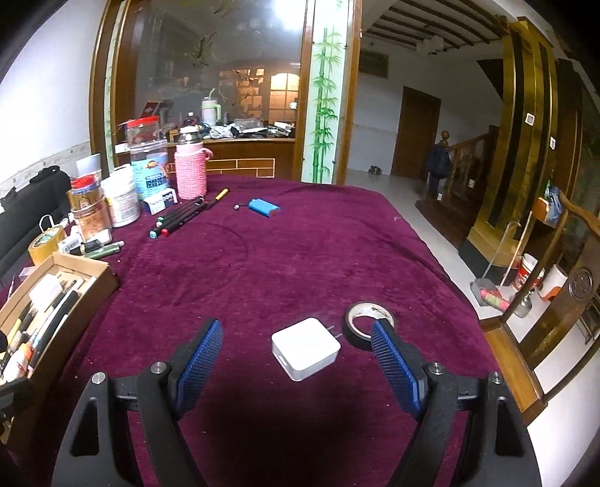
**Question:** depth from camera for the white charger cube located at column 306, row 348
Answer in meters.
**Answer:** 0.190 m

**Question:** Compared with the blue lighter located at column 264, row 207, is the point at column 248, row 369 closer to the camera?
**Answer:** yes

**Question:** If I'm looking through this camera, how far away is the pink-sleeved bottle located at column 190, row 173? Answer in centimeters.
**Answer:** 48.1 cm

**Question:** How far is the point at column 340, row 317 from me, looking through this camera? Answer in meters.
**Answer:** 0.255 m

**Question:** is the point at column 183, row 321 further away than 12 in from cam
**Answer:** no

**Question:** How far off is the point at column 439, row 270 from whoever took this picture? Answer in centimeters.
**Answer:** 32.0 cm

